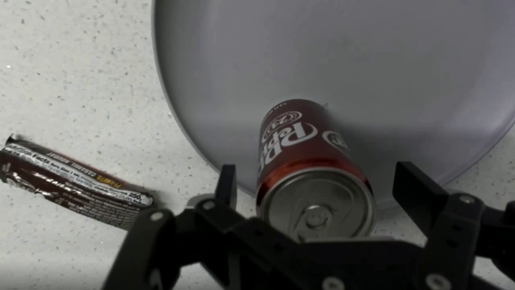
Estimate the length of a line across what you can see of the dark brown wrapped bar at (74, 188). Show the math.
Actual size ≈ 3.6 cm
Edges: (66, 208), (84, 164)
Apparent size = √((84 − 66)² + (208 − 164)²) = 48 px
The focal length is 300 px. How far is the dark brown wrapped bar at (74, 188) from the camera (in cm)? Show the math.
Depth = focal length × actual size ÷ apparent size = 300 × 3.6 ÷ 48 = 22.5 cm
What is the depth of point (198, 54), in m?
0.210
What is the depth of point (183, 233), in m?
0.111
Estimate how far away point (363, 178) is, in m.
0.142
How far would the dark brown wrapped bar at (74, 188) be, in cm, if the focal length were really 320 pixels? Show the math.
Depth = focal length × actual size ÷ apparent size = 320 × 3.6 ÷ 48 = 24.0 cm
